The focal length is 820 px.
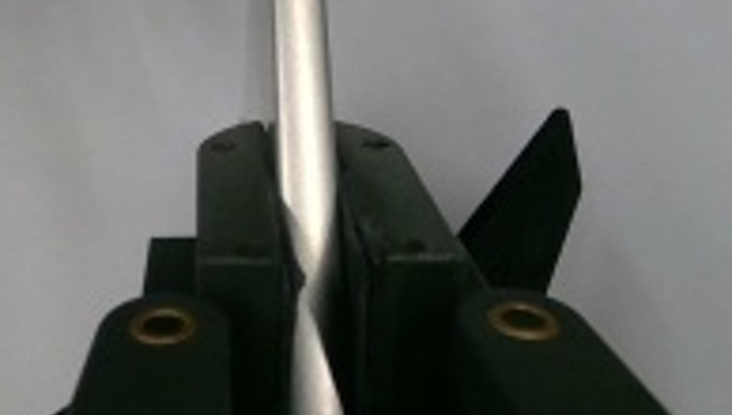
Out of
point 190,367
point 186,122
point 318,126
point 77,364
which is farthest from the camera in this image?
point 186,122

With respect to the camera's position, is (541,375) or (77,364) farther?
(77,364)

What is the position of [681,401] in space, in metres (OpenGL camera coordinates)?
(0.088, -0.055, -0.259)

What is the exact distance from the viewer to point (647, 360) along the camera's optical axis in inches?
10.31

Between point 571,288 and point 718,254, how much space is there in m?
0.045

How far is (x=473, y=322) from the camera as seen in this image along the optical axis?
0.074 metres

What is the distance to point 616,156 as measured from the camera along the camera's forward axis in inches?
11.03

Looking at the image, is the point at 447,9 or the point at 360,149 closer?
the point at 360,149

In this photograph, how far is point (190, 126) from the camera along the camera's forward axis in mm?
280

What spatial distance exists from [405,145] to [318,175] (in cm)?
19.1

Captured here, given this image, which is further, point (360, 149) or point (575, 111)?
point (575, 111)

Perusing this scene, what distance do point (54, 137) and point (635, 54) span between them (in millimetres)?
201

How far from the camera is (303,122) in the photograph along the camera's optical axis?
9.2cm

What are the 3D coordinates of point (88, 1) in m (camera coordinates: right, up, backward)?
(-0.104, 0.078, -0.293)

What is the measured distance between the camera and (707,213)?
27.5 cm

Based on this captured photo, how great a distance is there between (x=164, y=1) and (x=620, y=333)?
189mm

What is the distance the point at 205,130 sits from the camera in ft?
0.917

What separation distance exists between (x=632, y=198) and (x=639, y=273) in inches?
0.94

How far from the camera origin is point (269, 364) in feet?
0.258

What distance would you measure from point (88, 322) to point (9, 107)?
0.281 feet

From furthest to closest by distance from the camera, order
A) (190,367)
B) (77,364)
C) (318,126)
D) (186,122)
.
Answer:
(186,122) → (77,364) → (318,126) → (190,367)

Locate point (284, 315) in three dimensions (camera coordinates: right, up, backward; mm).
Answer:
(-8, -10, -80)

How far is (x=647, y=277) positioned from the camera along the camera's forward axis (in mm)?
269
